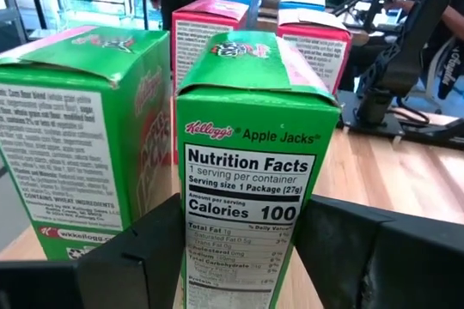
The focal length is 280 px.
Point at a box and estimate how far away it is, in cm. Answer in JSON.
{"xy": [73, 93], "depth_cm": 7.5}
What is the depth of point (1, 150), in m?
0.09
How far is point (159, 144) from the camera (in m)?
0.13
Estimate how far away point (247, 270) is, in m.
0.11
